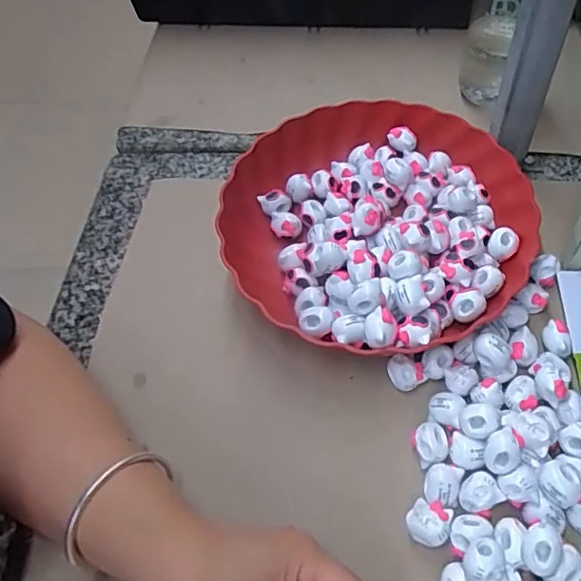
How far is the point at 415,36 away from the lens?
0.638 m

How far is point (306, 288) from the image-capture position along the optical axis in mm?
420

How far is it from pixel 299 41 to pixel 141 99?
0.650 ft

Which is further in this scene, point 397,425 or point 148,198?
point 148,198

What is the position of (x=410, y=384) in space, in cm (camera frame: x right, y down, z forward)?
(8.4, 6.4, 38.4)

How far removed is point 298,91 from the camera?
1.962 ft

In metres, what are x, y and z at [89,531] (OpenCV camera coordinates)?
(-0.101, 0.122, 0.326)

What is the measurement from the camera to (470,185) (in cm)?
44.9

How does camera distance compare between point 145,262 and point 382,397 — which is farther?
point 145,262

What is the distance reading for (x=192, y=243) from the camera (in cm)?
47.9

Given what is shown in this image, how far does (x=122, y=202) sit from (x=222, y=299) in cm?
15.0

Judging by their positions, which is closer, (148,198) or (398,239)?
(398,239)

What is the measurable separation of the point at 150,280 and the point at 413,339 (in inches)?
8.77

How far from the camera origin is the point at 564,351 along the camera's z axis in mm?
378

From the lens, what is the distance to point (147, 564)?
0.301 meters

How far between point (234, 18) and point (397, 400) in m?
0.488

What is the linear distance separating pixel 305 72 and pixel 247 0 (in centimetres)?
11.2

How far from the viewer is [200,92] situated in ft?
1.895

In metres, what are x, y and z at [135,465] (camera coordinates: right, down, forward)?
(-0.083, 0.095, 0.341)

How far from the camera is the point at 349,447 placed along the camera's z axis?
0.408 meters

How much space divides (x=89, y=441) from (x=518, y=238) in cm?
32.5

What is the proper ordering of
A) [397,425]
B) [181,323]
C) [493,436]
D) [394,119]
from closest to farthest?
[493,436]
[397,425]
[181,323]
[394,119]

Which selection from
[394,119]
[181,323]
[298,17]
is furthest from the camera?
[298,17]
